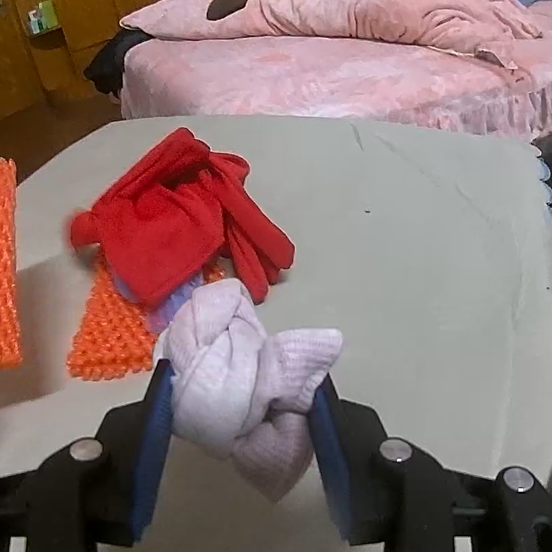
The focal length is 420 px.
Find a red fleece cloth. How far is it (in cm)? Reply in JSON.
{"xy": [180, 205], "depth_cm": 25.2}
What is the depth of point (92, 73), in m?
1.659
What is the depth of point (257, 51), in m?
0.950
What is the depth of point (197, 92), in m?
0.777
